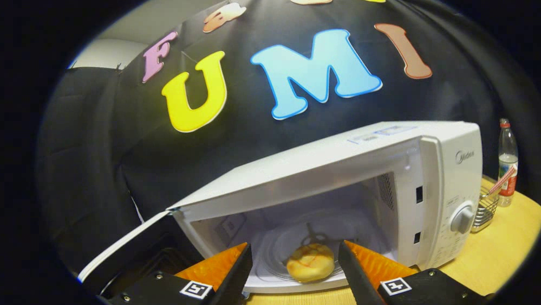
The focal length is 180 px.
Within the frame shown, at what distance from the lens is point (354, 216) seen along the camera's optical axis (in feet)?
1.04

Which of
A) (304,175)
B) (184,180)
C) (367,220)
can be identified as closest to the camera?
(304,175)

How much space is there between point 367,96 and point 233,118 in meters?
0.42

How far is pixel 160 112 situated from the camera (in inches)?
24.82

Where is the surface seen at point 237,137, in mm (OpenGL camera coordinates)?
(-106, 58, -563)

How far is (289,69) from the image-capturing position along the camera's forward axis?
49.5cm

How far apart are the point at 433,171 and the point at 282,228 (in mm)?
348

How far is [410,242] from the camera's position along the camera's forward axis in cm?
14.6

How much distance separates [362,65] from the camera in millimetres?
426

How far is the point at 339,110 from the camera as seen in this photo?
1.548 feet

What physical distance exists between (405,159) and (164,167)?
0.75 meters

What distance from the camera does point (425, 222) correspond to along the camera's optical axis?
5.09 inches

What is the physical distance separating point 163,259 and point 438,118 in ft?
2.41

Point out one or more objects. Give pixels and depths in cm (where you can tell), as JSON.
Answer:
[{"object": "bun", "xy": [311, 261], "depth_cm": 18.4}, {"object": "bottle", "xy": [507, 163]}, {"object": "open white microwave", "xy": [431, 190], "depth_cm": 11.7}, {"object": "wire basket", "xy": [485, 209]}]

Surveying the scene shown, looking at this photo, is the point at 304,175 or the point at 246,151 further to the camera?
the point at 246,151

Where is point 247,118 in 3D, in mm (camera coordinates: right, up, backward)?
(-73, 125, -549)

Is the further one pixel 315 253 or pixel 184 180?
pixel 184 180

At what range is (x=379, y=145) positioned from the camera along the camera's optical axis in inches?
5.37
